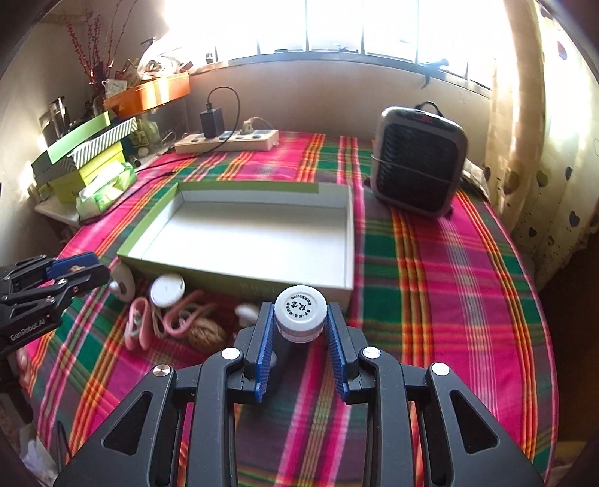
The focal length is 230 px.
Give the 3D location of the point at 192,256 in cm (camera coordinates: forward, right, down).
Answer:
(23.8, -11.7, 0.5)

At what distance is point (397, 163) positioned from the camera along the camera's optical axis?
0.247 m

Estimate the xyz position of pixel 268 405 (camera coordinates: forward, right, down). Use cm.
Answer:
(13.8, -2.0, 11.0)

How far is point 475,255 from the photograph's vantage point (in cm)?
22.9

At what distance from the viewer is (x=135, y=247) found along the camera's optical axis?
0.221 metres

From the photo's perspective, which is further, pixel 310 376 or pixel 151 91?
pixel 151 91

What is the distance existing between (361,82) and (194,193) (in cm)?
47.4

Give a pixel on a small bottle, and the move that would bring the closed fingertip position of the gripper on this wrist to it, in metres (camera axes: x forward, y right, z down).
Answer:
(300, 314), offset (-0.018, 0.001, -0.006)

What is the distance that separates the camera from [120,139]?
40.0cm

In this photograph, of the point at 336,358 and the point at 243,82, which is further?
the point at 243,82

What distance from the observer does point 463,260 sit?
225 millimetres

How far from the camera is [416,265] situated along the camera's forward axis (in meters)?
0.222

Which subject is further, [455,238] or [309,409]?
[455,238]

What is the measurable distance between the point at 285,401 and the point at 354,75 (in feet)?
2.076

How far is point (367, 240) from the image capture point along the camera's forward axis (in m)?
0.250

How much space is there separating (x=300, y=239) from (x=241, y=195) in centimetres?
10.7

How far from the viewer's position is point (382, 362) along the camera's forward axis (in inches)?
2.85

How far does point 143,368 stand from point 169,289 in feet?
0.257
